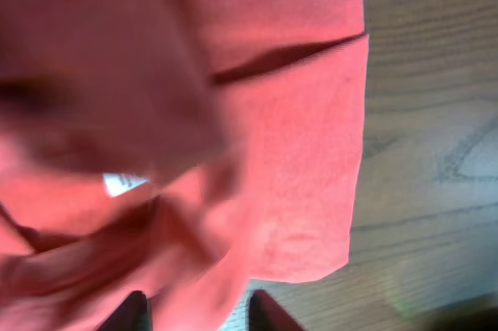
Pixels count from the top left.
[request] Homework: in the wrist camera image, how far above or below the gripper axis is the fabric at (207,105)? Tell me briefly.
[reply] 42 mm up in the wrist view.
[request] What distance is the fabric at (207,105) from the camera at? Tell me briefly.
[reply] Close to 135 mm.
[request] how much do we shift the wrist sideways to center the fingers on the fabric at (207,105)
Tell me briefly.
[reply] Maybe 4 mm right.
